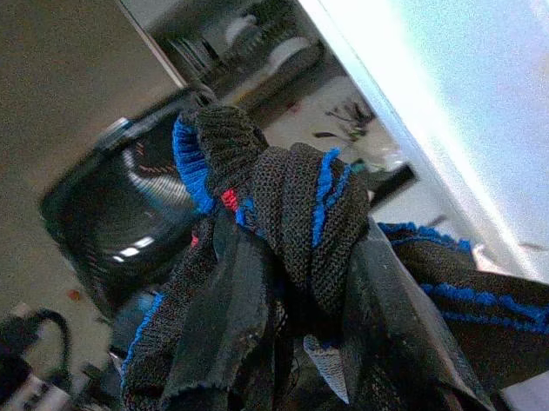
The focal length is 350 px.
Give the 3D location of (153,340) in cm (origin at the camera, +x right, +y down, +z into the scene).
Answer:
(-3.1, 3.5, 9.0)

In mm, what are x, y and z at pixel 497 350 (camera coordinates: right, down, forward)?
(53, 35, 84)

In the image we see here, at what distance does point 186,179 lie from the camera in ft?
0.410

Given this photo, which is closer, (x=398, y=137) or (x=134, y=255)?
(x=398, y=137)

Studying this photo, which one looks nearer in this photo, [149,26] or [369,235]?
[369,235]

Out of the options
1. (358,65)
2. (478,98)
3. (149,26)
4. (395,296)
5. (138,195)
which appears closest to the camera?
(395,296)

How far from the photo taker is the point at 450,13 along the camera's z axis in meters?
0.182

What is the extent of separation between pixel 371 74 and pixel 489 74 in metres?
0.111

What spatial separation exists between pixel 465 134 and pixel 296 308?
216mm

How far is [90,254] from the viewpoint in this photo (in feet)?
2.561

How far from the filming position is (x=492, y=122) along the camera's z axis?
20.6 centimetres

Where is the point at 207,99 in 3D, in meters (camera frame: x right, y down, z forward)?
(-0.149, -0.232, 0.760)

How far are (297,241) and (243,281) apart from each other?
1.4cm

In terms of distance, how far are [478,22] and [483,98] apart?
45mm

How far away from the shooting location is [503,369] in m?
0.085

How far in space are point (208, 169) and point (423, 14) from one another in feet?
0.576

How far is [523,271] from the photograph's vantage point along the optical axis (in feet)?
0.937

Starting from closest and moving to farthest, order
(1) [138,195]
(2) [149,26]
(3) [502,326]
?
(3) [502,326] < (1) [138,195] < (2) [149,26]

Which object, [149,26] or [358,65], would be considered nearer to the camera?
[358,65]

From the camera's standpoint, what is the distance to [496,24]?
0.533 ft

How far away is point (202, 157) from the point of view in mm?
117

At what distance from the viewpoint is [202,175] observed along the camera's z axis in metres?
0.119

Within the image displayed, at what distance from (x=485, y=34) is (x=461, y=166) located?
116mm
